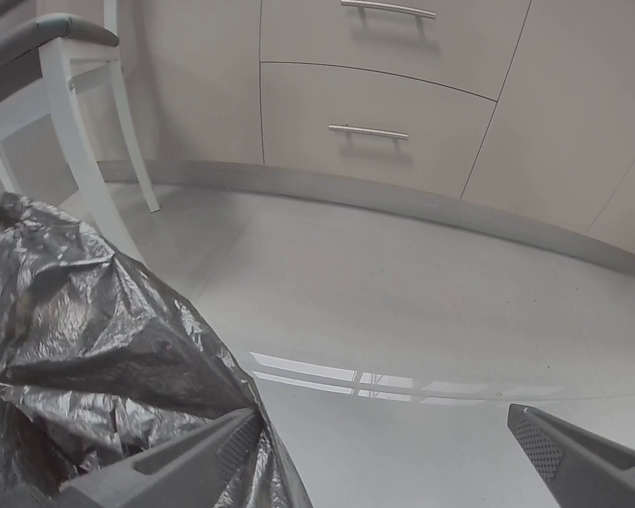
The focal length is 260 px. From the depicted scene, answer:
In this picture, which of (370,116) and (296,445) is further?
(370,116)

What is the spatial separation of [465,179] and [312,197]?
0.38 metres

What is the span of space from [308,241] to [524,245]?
59.3 cm

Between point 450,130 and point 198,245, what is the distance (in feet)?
1.87

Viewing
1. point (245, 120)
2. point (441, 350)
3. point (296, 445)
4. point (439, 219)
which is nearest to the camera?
point (296, 445)

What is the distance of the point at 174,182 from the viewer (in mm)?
772

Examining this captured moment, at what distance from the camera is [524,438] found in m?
0.06

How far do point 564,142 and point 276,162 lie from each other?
61.6cm

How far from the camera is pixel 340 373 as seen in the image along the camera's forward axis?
35.6 centimetres

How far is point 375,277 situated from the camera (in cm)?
49.4

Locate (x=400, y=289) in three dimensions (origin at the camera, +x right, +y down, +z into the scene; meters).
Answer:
(0.156, 0.066, 0.472)

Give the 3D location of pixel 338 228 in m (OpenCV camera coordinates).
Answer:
(0.048, -0.061, 0.612)

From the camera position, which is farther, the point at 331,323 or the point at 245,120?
the point at 245,120

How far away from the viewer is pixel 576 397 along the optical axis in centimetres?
26.9

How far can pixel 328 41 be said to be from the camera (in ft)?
1.30

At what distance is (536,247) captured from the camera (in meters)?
0.58

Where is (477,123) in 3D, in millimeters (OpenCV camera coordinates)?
(287, -256, 405)

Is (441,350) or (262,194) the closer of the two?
(441,350)

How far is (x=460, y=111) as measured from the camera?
40.4 cm

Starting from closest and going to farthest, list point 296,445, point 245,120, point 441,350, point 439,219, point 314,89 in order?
point 296,445 → point 441,350 → point 314,89 → point 245,120 → point 439,219

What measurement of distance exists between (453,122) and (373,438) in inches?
21.43

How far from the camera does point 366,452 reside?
0.27 meters

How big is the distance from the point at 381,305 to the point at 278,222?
1.049 feet
